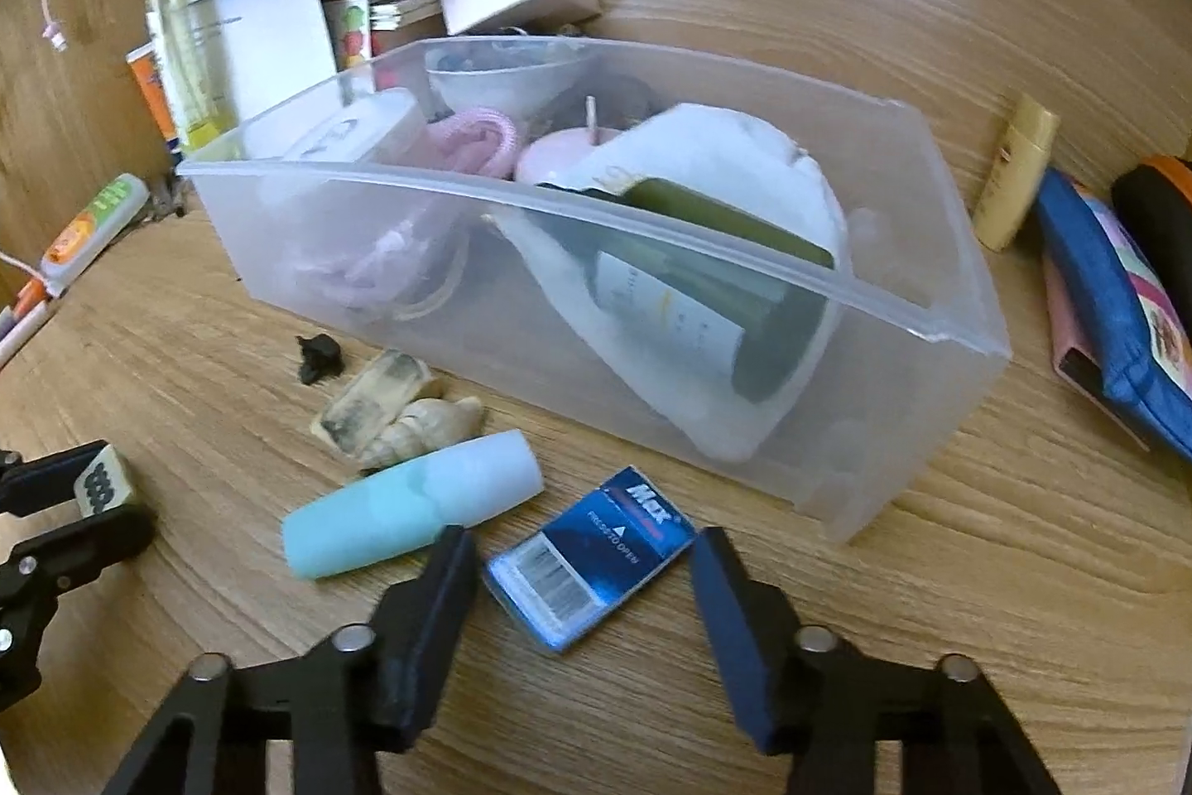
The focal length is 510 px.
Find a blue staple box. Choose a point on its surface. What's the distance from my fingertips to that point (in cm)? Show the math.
Where the fingertips would meet: pixel (585, 555), depth ~ 12.9 cm
Blue staple box: pixel (589, 569), depth ~ 11.6 cm
Forward = object depth - fingertip depth = 11.6 - 12.9 = -1.3 cm
Right of the fingertips ~ 0.1 cm
Down from the fingertips ~ 0.0 cm
Straight-line distance = sqrt(forward**2 + right**2 + down**2) = sqrt((-1.3)**2 + 0.1**2 + 0.0**2) = 1.3 cm
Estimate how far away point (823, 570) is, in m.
0.121
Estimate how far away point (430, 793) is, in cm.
8.8
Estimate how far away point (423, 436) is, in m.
0.136
